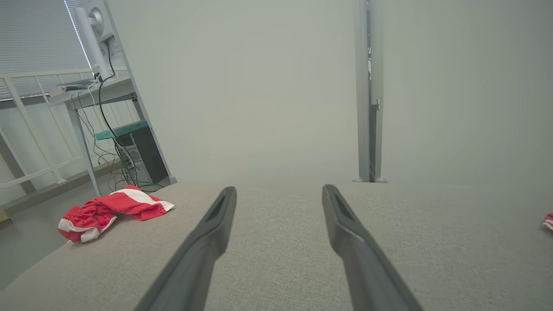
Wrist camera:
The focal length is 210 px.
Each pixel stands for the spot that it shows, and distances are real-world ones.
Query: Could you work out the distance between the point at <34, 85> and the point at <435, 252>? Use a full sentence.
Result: The actual distance between the point at <34, 85> and the point at <435, 252> is close to 2691 millimetres.
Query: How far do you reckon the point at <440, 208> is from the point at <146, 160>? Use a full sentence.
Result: Going straight from the point at <440, 208> to the point at <146, 160> covers 1880 millimetres.
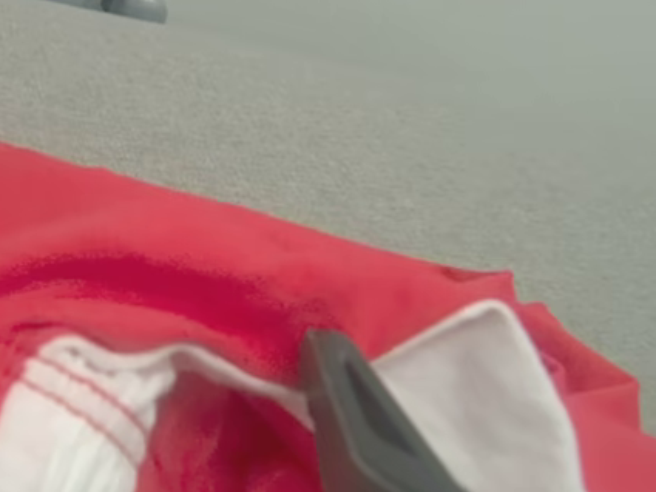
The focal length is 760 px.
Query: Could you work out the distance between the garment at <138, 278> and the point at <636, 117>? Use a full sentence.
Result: The actual distance between the garment at <138, 278> and the point at <636, 117> is close to 988 millimetres.
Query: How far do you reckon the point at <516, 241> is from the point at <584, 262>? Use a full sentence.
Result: Going straight from the point at <516, 241> to the point at <584, 262> covers 36 millimetres.
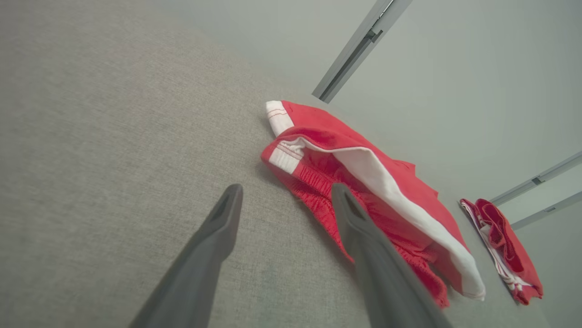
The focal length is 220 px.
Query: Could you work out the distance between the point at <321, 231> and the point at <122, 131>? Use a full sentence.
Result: The actual distance between the point at <321, 231> and the point at <122, 131> is close to 170 millimetres.
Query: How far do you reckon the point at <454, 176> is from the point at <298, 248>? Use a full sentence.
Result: Going straight from the point at <454, 176> to the point at <298, 248> covers 1061 millimetres.
